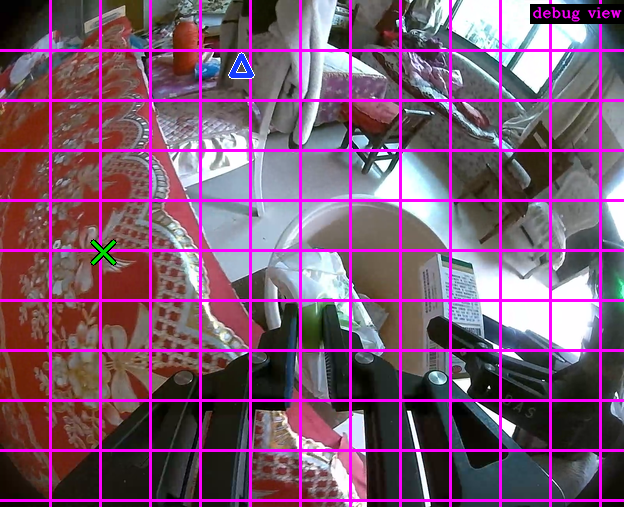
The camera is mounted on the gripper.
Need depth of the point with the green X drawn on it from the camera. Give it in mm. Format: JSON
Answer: {"result_mm": 153}
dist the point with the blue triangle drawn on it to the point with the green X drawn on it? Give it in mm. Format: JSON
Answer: {"result_mm": 871}
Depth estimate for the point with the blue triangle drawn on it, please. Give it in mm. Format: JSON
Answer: {"result_mm": 662}
